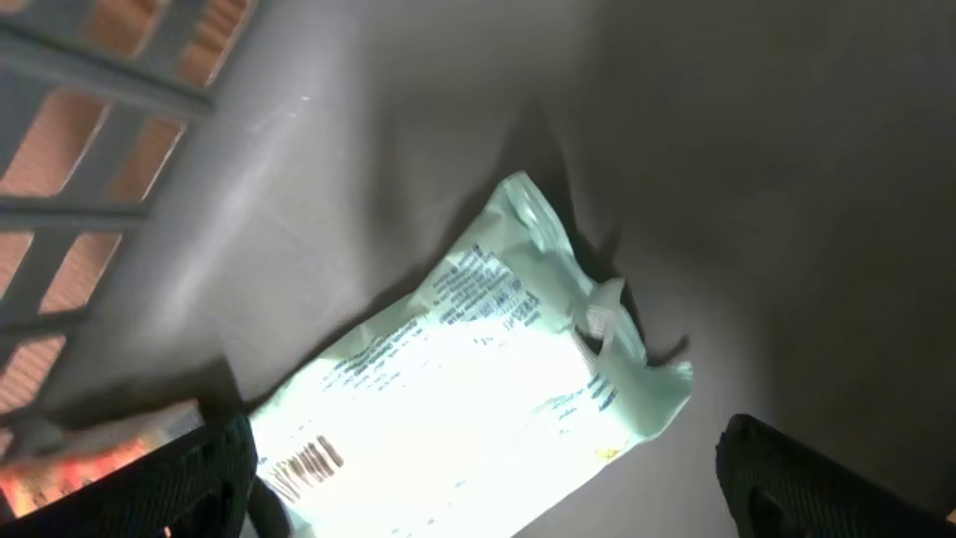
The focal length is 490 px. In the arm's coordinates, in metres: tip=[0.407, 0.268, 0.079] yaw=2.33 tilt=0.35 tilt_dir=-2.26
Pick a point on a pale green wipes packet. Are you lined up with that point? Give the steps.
Pale green wipes packet: at (459, 413)
Spot straight below the gripper: (485, 372)
Error right in the image ≈ -0.007 m
Error up in the image ≈ -0.014 m
Image right, in the arm's axes = (cos(yaw), sin(yaw)) = (cos(2.33), sin(2.33)) = (-0.688, 0.725)
Image up, in the arm's axes = (-sin(yaw), cos(yaw)) = (-0.725, -0.688)
Move = error right · image right + error up · image up = -0.007 · (-0.688, 0.725) + (-0.014) · (-0.725, -0.688) = (0.015, 0.005) m
Goal = tip + move = (0.407, 0.268) + (0.015, 0.005) = (0.422, 0.273) m
Distance to move = √(0.015² + 0.005²) = 0.016 m
Lined up (within 0.02 m)? 0.016 < 0.02, so yes
